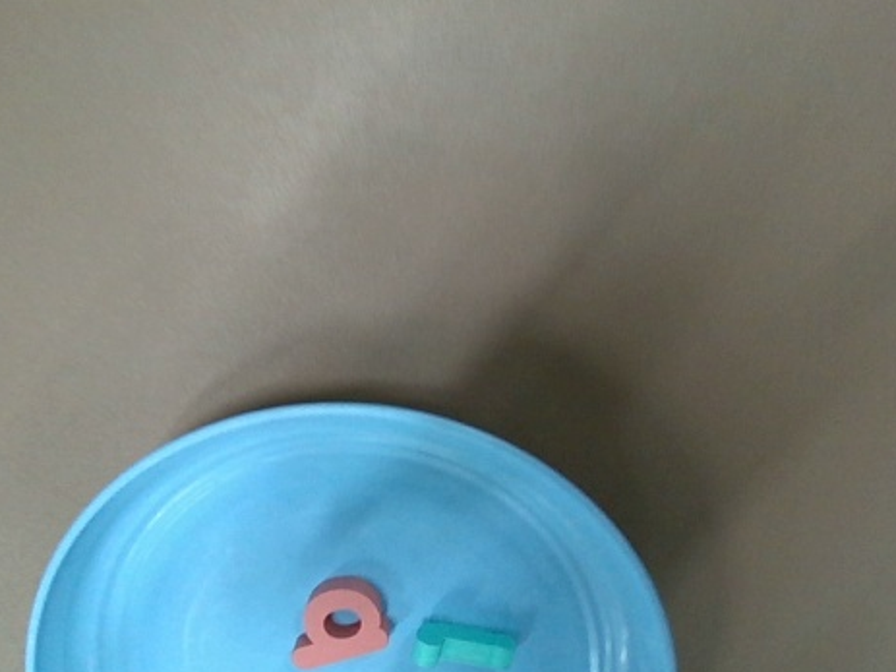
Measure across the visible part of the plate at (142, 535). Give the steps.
Physical size ≈ 18.8 cm
Edge pixels: (28, 642), (672, 642)
Size in pixels = 672 - 28 = 644 px
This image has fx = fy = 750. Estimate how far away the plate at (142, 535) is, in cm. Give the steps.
Distance from the camera = focal length * physical size / size in pixels = 750 * 18.8 / 644 = 21.9 cm
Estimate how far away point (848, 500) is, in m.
0.228
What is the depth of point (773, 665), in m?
0.245
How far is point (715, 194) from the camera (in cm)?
20.3
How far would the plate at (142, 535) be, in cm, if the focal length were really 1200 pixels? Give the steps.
Distance from the camera = focal length * physical size / size in pixels = 1200 * 18.8 / 644 = 35.0 cm
